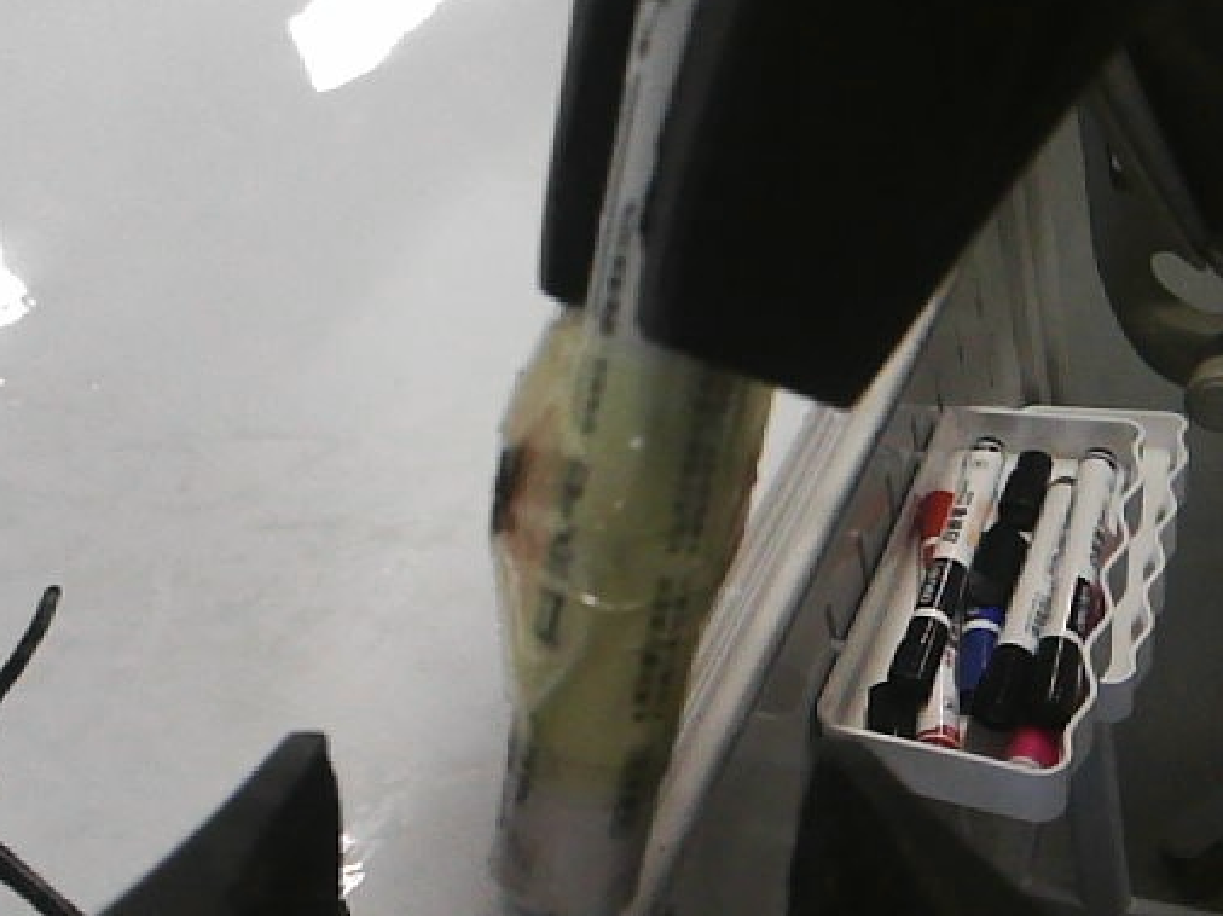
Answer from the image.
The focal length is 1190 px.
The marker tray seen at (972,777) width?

12.5 centimetres

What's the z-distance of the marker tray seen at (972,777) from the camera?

40.1 centimetres

